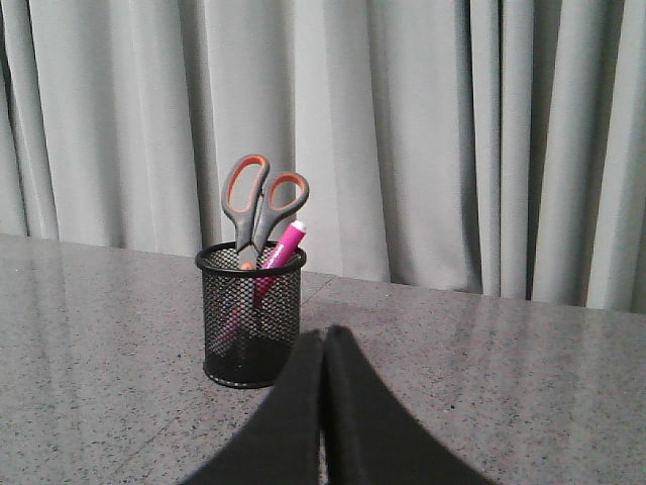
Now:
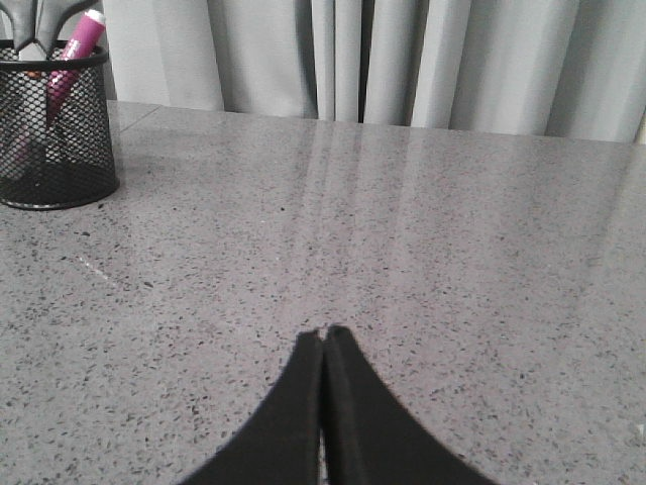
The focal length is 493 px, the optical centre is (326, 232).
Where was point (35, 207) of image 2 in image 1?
[235, 385]
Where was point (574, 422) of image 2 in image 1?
out of view
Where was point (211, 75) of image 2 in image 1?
[380, 250]
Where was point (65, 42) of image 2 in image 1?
[273, 244]
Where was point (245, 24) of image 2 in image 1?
[414, 207]
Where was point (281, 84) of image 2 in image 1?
[445, 258]
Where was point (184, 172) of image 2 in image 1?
hidden
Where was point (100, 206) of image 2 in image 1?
hidden
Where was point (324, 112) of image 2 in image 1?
[489, 287]
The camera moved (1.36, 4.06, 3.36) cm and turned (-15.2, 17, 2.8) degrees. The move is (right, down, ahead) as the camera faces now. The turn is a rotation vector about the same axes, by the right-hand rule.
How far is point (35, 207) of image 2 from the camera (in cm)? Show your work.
Match in image 1: (235, 385)
Lens distortion: small
With the camera's turn undone = (235, 385) rotated by (15.2, -17, -2.8) degrees = (83, 265)
Shift in y = 265 − 207 = 58 px
Pixels from centre = 265 − 232 = 33 px
Depth = (focal length × move down − pixels from centre × move ahead) / shift = (493 × 4.06 − 33 × 3.36) / 58 = (2001.58 − 110.88) / 58 = 1890.7 / 58 = 32.6 cm
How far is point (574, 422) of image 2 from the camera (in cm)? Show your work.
Match in image 1: out of view, so can't triangulate
Depth ≈ 20.1 cm
